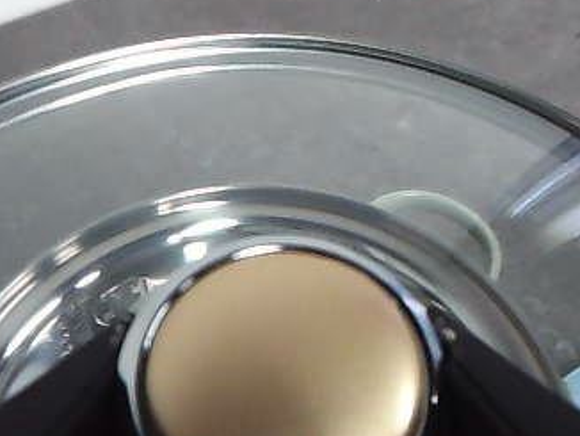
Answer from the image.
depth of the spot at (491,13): 69.2 cm.
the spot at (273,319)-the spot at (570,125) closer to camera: The spot at (273,319).
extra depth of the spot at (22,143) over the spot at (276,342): 10.8 cm.
